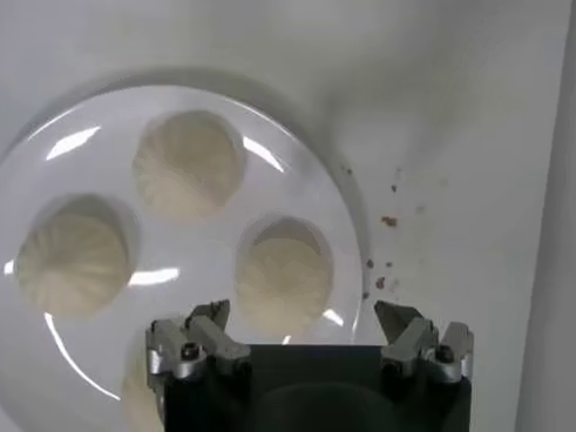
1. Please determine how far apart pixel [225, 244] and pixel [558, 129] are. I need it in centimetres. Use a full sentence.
The real-world distance between pixel [225, 244] and pixel [558, 129] is approximately 31.7 centimetres.
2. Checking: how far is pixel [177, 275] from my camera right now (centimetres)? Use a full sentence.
The range from the camera to pixel [177, 275] is 32.5 centimetres.
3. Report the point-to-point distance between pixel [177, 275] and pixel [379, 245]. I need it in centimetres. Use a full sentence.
The estimated distance from pixel [379, 245] to pixel [177, 275] is 17.8 centimetres.
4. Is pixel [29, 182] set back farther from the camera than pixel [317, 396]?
yes
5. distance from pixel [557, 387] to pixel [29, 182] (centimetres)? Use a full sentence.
Taking depth into account, pixel [557, 387] and pixel [29, 182] are 45.9 centimetres apart.
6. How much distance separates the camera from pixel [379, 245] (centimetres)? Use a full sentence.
Relative to the camera, pixel [379, 245] sits at a depth of 34.4 centimetres.
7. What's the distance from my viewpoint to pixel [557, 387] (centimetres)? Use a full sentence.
Pixel [557, 387] is at a depth of 31.9 centimetres.
